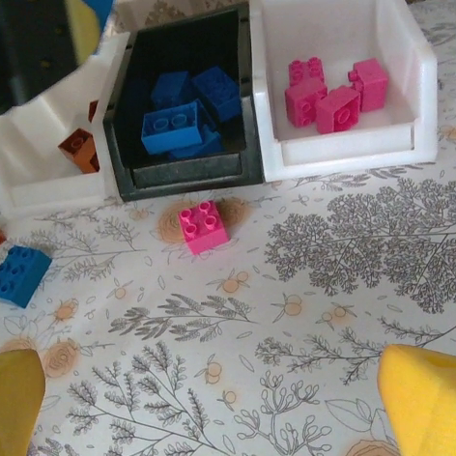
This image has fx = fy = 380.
**Answer false or true: in the wrist camera view, the gripper is to the right of the magenta brick at (337, 110).**
False.

**Would a robot be mistaken if it reported that the pink lego at (202, 226) appears right of the magenta brick at (337, 110) in the camera image?**
Yes.

**Which side of the blue brick at (15, 281) would you tap to send it toward the middle of the picture, left or right?**
Left.

**If someone accidentally deleted half the image and the blue brick at (15, 281) survived, which half went, right or left?**
Right.

